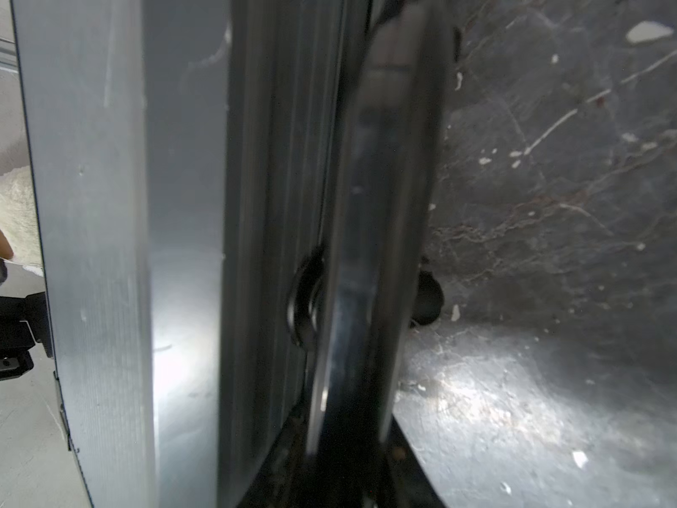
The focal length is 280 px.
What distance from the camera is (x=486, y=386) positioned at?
0.120 m

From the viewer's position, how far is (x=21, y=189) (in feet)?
1.391

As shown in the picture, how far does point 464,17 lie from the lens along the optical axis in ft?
0.366

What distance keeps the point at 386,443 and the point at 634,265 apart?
95 millimetres

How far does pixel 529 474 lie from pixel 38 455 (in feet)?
2.599

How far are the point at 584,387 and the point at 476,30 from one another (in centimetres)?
13.0

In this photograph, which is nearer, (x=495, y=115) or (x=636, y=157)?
(x=636, y=157)

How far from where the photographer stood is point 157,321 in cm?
6.6

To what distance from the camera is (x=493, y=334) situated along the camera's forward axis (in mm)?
116

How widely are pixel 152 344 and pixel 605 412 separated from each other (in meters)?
0.143

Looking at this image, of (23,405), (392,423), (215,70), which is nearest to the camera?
(215,70)

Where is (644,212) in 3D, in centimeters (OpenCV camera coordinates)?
(9.4, -1.2, 8.6)

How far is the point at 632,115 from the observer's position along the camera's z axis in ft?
0.281

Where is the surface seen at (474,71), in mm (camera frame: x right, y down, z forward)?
(54, -67, 111)

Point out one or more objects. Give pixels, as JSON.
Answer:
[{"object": "black handle", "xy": [372, 219]}]

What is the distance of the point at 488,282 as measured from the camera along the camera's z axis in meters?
0.116

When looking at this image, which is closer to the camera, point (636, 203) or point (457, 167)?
point (636, 203)

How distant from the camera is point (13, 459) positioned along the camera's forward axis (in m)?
0.505
